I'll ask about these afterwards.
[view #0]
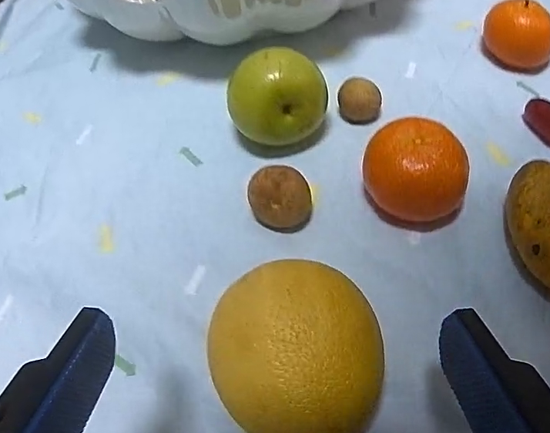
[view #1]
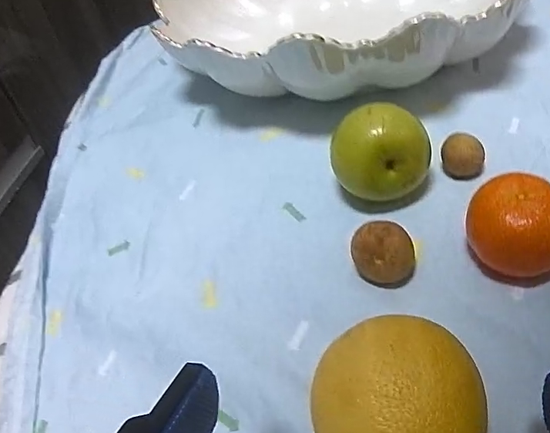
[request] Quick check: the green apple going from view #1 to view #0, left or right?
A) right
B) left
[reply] B)
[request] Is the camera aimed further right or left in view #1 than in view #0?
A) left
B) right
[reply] A)
